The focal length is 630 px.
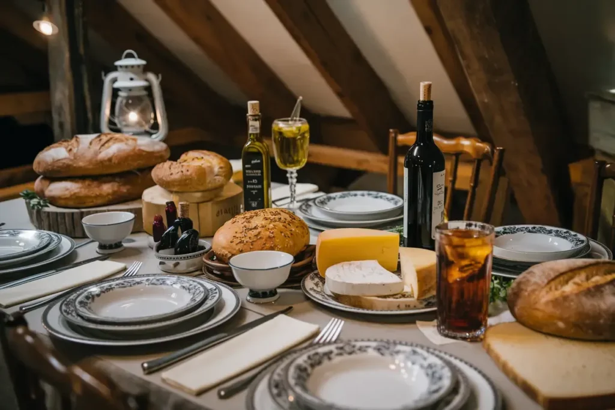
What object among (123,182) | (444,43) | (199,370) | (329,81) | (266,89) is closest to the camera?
(199,370)

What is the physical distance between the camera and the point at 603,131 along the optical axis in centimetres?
236

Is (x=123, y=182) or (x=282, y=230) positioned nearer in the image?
(x=282, y=230)

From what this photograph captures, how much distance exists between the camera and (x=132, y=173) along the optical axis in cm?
185

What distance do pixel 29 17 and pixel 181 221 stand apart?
3349mm

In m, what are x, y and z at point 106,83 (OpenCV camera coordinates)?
(-0.79, -0.48, 2.49)

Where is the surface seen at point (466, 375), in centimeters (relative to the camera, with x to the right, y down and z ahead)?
(21, 23, 85)

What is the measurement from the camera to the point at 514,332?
3.24 feet

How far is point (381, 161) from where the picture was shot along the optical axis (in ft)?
11.9

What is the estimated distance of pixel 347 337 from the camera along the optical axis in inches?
40.1

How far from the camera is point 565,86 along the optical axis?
2.64m

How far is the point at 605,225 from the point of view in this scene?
2.45 meters

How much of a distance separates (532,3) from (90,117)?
2.00 m

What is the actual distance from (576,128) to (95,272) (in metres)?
2.21

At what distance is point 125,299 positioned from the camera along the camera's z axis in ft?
3.82

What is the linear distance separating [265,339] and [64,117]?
8.13 feet

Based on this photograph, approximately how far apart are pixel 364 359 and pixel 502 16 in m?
1.73

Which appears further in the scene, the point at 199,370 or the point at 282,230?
the point at 282,230

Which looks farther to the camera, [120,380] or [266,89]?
[266,89]

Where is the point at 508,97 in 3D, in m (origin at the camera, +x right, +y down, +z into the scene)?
(0.77, -0.41, 2.43)

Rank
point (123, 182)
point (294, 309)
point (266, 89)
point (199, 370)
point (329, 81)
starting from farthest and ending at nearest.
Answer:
1. point (266, 89)
2. point (329, 81)
3. point (123, 182)
4. point (294, 309)
5. point (199, 370)

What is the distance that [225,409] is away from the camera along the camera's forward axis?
81 centimetres

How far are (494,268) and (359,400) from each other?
1.86 ft
